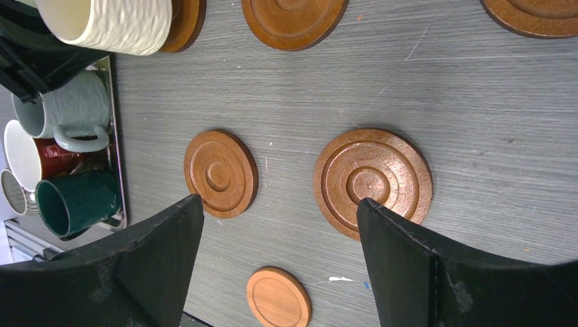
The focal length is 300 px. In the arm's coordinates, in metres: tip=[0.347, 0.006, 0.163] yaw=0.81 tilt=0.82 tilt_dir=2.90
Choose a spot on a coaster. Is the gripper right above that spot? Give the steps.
Coaster: pixel (372, 166)
Going straight down, the gripper lands at: (353, 161)
Error right in the image ≈ 0.018 m
Error up in the image ≈ -0.003 m
Image right, in the arm's axes = (cos(yaw), sin(yaw)) = (cos(0.81), sin(0.81)) = (0.689, 0.724)
Image up, in the arm's axes = (-sin(yaw), cos(yaw)) = (-0.724, 0.689)
Move = error right · image right + error up · image up = 0.018 · (0.689, 0.724) + (-0.003) · (-0.724, 0.689) = (0.015, 0.011) m
New position = tip + move = (0.347, 0.006) + (0.015, 0.011) = (0.362, 0.017) m
Length of the move = √(0.015² + 0.011²) = 0.019 m
Lined up (within 0.02 m)? 0.019 < 0.02, so yes
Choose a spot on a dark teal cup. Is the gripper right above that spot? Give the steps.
Dark teal cup: pixel (77, 197)
Going straight down, the gripper lands at: (353, 161)
Error right in the image ≈ -0.386 m
Error up in the image ≈ -0.078 m
Image right, in the arm's axes = (cos(yaw), sin(yaw)) = (cos(0.81), sin(0.81)) = (0.689, 0.724)
Image up, in the arm's axes = (-sin(yaw), cos(yaw)) = (-0.724, 0.689)
Move = error right · image right + error up · image up = -0.386 · (0.689, 0.724) + (-0.078) · (-0.724, 0.689) = (-0.209, -0.333) m
New position = tip + move = (0.347, 0.006) + (-0.209, -0.333) = (0.138, -0.327) m
Length of the move = √((-0.209)² + (-0.333)²) = 0.393 m
Lined up (within 0.02 m)? 0.393 ≥ 0.02, so no
